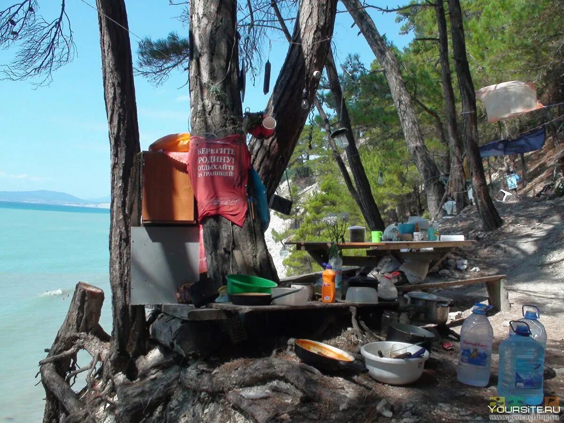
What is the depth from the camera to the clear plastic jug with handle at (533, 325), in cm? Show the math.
Edges: (509, 328), (546, 343)
Real size across the view ≈ 26.5 cm
Apparent size = √((546 − 509)² + (343 − 328)²) = 40 px
Focal length ≈ 480 px
Depth = focal length × real size / apparent size = 480 × 26.5 / 40 = 318.0 cm
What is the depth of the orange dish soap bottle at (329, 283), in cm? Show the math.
Edges: (329, 264), (327, 303)
Real size across the view ≈ 30.7 cm
Apparent size = √((329 − 327)² + (303 − 264)²) = 39 px
Depth = focal length × real size / apparent size = 480 × 30.7 / 39 = 377.8 cm
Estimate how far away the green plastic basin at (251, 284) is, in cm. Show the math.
Edges: (226, 284), (277, 283)
Real size across the view ≈ 37.6 cm
Apparent size = √((277 − 226)² + (284 − 283)²) = 51 px
Depth = focal length × real size / apparent size = 480 × 37.6 / 51 = 353.9 cm
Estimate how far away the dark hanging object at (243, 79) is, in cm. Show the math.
Edges: (243, 61), (243, 102)
Real size across the view ≈ 37.8 cm
Apparent size = 102 − 61 = 41 px
Depth = focal length × real size / apparent size = 480 × 37.8 / 41 = 442.5 cm
